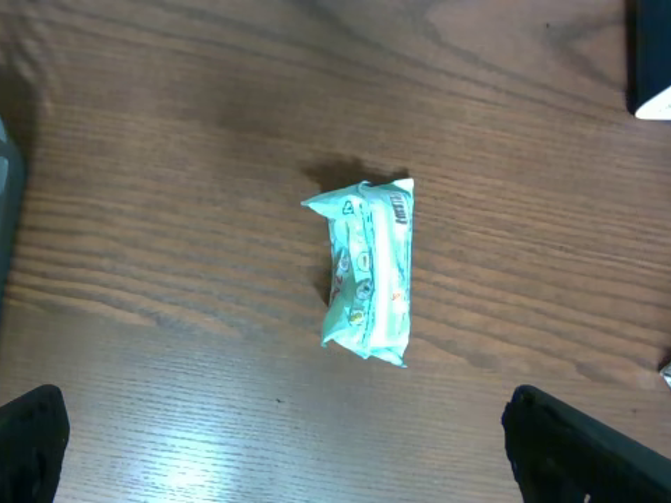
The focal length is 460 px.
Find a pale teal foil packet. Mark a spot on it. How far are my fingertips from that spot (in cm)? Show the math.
Where the fingertips would meet: at (276, 413), depth ≈ 9.5 cm
Pale teal foil packet: at (366, 210), depth ≈ 28.3 cm
Forward = object depth - fingertip depth = 28.3 - 9.5 = 18.8 cm
Right of the fingertips ≈ 5.4 cm
Down from the fingertips ≈ -6.0 cm
Total distance = √(forward² + right² + down²) = √(18.8² + 5.4² + (-6.0)²) = 20.5 cm
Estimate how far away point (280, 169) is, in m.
0.323
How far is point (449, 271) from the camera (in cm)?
32.6
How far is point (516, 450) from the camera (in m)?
0.087
